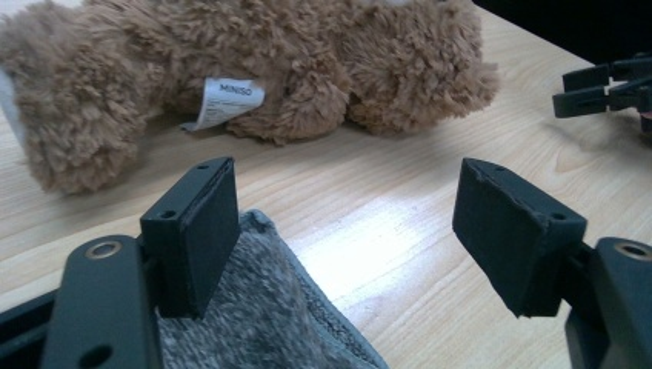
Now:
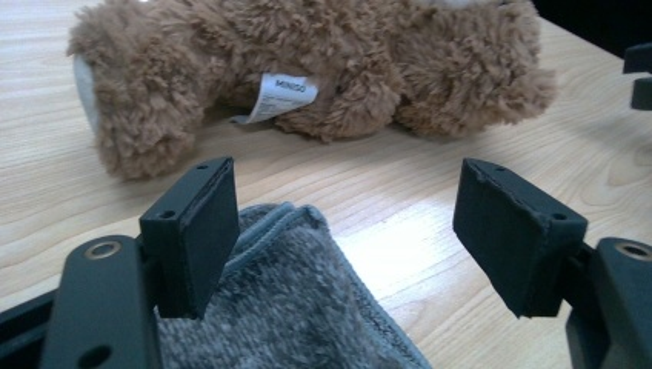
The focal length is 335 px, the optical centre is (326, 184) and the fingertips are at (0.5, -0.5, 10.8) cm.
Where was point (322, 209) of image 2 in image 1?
[273, 213]
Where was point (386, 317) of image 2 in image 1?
[340, 317]
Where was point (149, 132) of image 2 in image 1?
[83, 145]
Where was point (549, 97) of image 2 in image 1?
[493, 89]
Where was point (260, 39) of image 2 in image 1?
[199, 43]
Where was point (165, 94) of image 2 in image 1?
[99, 103]
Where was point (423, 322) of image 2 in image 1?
[378, 318]
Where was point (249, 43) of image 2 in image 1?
[188, 48]
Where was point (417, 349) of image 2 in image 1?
[372, 347]
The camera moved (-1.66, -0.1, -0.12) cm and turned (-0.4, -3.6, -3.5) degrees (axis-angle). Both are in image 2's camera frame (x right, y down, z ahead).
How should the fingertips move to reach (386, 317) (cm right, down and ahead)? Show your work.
Match in image 1: (340, 317)
Lens distortion: small
Without the rotation = (340, 317) rotated by (0.4, 3.6, 3.5) degrees = (353, 316)
Shift in x = 353 - 386 = -33 px
Pixels from centre = 353 - 326 = 27 px
Depth = (focal length * move right - pixels from centre * move ahead) / shift = (335 * (-1.66) - 27 * (-0.12)) / (-33) = (-556.1 - (-3.24)) / (-33) = -552.86 / (-33) = 16.8 cm
Right of the camera = (x - centre x) * depth / focal length = (386 - 326) * 16.8 / 335 = 3.0 cm
Down from the camera = (y - centre y) * depth / focal length = (317 - 184) * 16.8 / 335 = 6.7 cm
Offset = (right, down, depth) - fingertips = (3.0, 6.7, 16.8) - (0.5, -0.5, 10.8) = (2.5, 7.2, 6.0) cm
Is that point where the fingertips would close? no
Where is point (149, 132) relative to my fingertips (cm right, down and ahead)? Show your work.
Match in image 1: (83, 145)
Lens distortion: small
Without the rotation = (83, 145) rotated by (0.4, 3.6, 3.5) degrees = (116, 131)
Shift in x = 116 - 149 = -33 px
Pixels from centre = 116 - 326 = -210 px
Depth = (focal length * move right - pixels from centre * move ahead) / shift = (335 * (-1.66) - (-210) * (-0.12)) / (-33) = (-556.1 - 25.2) / (-33) = -581.3 / (-33) = 17.6 cm
Right of the camera = (x - centre x) * depth / focal length = (149 - 326) * 17.6 / 335 = -9.3 cm
Down from the camera = (y - centre y) * depth / focal length = (132 - 184) * 17.6 / 335 = -2.7 cm
Offset = (right, down, depth) - fingertips = (-9.3, -2.7, 17.6) - (0.5, -0.5, 10.8) = (-9.8, -2.2, 6.8) cm
Is that point where the fingertips would close? no
